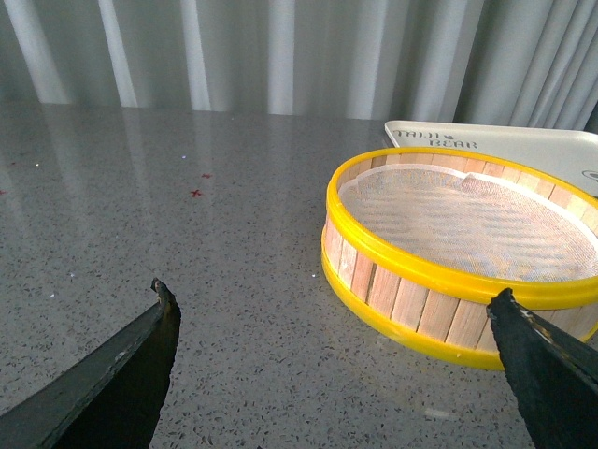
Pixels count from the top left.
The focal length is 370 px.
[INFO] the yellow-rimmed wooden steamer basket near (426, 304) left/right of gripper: right
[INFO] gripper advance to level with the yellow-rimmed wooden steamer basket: 3.8in
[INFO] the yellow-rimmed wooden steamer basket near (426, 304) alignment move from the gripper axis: right by 2.7in, then down by 3.3in
